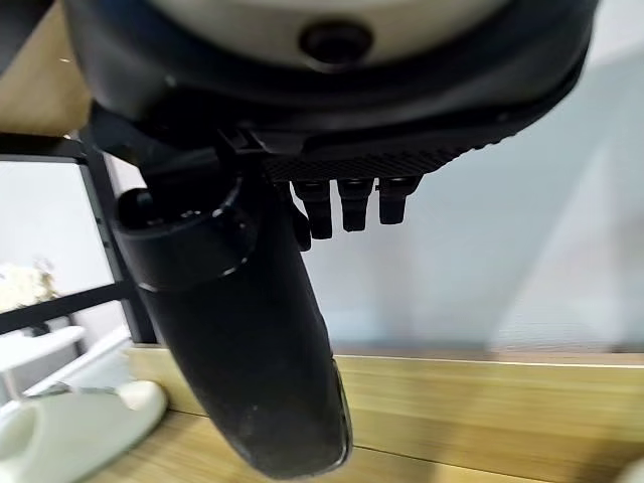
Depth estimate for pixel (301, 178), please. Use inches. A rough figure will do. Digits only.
3
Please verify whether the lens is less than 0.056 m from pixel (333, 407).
nope
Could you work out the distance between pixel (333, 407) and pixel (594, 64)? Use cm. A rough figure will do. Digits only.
24
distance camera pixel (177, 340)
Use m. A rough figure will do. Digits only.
0.06
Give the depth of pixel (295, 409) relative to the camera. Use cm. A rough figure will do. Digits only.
7
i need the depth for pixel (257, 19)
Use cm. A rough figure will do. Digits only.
4
